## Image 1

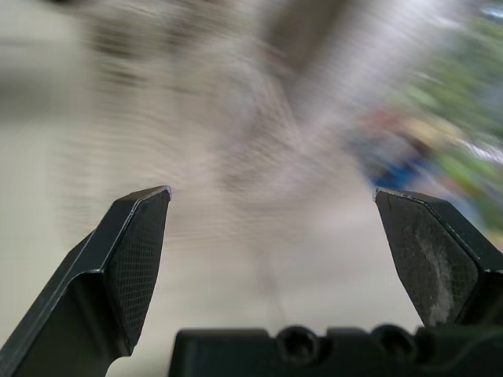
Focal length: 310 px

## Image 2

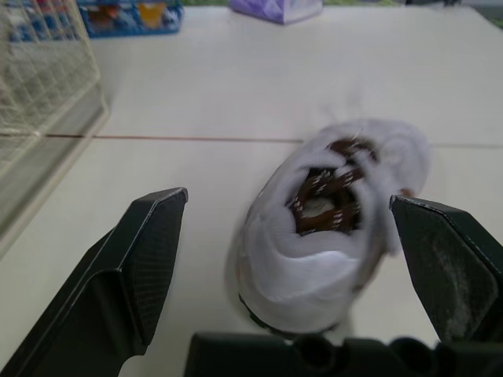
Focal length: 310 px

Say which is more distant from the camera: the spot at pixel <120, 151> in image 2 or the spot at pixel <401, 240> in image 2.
the spot at pixel <120, 151> in image 2
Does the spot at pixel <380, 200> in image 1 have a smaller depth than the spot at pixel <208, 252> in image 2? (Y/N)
Y
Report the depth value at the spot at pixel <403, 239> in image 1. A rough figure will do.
3 inches
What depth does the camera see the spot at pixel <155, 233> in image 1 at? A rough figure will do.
3 inches
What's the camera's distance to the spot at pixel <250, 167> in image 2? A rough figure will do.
7 inches
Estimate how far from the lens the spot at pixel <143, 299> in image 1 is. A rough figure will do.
3 inches
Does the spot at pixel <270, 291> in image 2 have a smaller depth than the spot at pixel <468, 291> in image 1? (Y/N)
N
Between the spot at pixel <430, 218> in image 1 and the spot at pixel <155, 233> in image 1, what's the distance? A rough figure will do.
3 inches
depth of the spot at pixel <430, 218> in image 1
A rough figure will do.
3 inches
